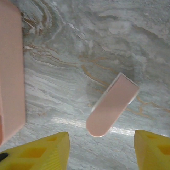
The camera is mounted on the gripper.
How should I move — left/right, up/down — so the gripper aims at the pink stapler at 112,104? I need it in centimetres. 1 centimetre to the right and 0 centimetres up.
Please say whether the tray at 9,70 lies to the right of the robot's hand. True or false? False.
